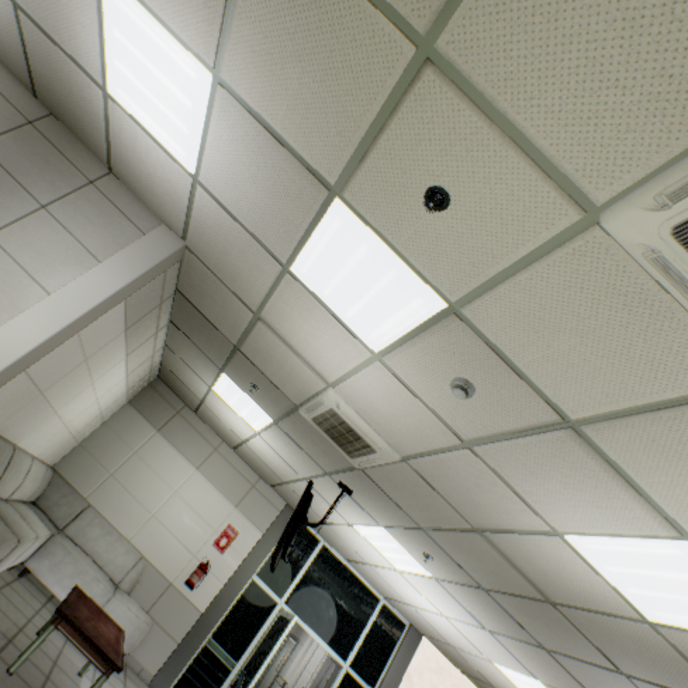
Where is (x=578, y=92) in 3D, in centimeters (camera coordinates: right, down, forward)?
(86, -93, 160)

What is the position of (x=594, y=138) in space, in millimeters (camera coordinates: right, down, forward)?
(950, -786, 1673)

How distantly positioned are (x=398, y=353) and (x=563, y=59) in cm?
216

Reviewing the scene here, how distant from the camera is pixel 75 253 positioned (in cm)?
386

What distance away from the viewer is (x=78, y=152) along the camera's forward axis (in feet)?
13.6

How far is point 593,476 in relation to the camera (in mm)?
3018

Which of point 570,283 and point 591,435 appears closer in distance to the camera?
point 570,283

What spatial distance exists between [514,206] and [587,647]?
4.92 meters

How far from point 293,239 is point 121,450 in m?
6.53

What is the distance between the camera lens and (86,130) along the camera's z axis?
12.9ft

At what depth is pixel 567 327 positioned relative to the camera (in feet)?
7.67

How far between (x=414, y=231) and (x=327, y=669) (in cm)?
1112

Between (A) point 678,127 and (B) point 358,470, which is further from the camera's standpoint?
(B) point 358,470

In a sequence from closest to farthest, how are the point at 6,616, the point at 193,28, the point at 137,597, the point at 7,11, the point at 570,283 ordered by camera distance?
the point at 570,283, the point at 193,28, the point at 7,11, the point at 6,616, the point at 137,597

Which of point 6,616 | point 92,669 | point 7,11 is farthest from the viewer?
point 92,669

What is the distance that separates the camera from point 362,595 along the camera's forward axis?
8984mm

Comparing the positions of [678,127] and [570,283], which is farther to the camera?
[570,283]

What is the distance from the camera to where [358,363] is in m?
3.83

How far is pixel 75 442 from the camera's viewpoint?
24.5 feet

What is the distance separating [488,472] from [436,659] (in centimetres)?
730

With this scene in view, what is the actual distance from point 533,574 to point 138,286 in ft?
15.1

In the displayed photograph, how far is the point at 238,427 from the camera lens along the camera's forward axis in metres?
7.45

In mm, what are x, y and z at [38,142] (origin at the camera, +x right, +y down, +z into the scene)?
(-2881, -1904, 4027)
